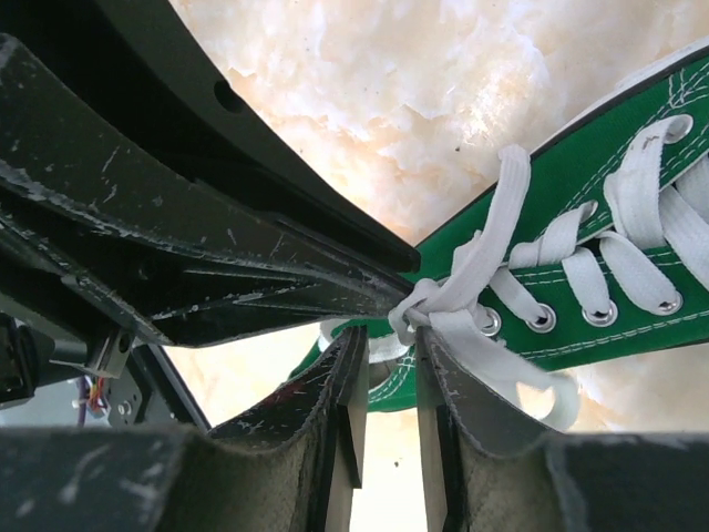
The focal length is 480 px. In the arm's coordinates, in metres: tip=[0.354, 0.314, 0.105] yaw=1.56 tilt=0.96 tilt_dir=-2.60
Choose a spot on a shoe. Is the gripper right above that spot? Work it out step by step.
Shoe: at (666, 235)
Spot straight below the gripper: (398, 332)
Offset right in the picture ~ 0.071 m
Offset up in the picture ~ 0.032 m
Picture right, in the arm's axes = (cos(yaw), sin(yaw)) = (cos(1.56), sin(1.56)) = (0.011, 1.000)
Picture up, in the arm's axes = (-sin(yaw), cos(yaw)) = (-1.000, 0.011)
Move = offset right * picture right + offset up * picture up = 0.071 * (0.011, 1.000) + 0.032 * (-1.000, 0.011) = (-0.031, 0.071) m
Goal = tip + move = (0.354, 0.314) + (-0.031, 0.071) = (0.323, 0.385) m
Distance to move = sqrt((-0.031)**2 + 0.071**2) = 0.077 m
Lined up (within 0.02 m)? 0.077 >= 0.02, so no
